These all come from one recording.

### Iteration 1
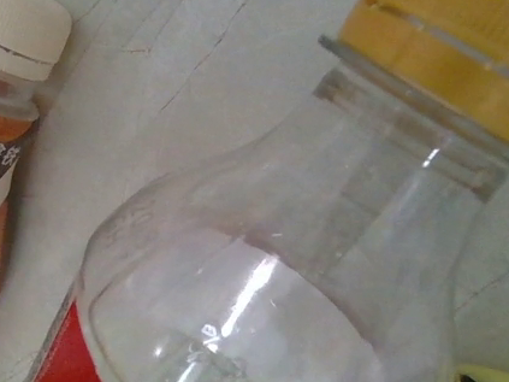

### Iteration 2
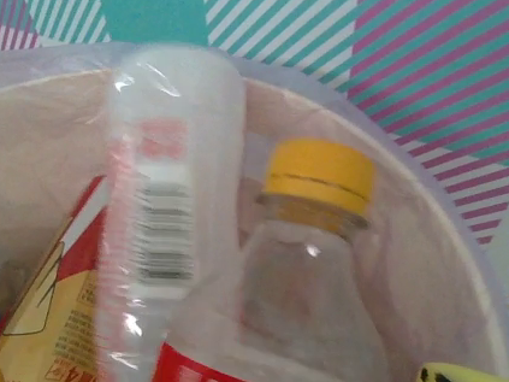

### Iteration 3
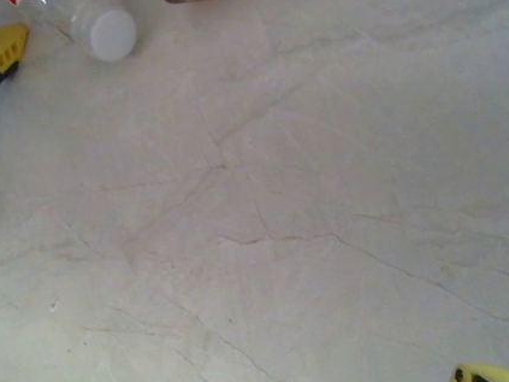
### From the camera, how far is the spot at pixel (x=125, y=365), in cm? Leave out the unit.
28.7

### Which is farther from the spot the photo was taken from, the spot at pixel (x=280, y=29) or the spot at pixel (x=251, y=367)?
spot at pixel (x=280, y=29)

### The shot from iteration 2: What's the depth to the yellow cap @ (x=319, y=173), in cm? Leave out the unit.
13.1

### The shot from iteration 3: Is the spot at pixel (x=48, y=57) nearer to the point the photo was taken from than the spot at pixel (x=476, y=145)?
No.

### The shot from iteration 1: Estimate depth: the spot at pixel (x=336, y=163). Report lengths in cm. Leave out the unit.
10.0

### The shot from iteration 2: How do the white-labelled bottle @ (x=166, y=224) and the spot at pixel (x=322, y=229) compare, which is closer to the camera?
spot at pixel (x=322, y=229)

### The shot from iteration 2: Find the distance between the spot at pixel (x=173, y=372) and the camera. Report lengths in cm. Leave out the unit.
11.5

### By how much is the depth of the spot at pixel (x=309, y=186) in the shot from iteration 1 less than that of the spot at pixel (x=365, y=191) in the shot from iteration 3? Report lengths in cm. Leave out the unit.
16.2

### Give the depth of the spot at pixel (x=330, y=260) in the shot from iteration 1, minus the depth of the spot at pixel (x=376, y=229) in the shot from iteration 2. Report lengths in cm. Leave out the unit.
-8.8

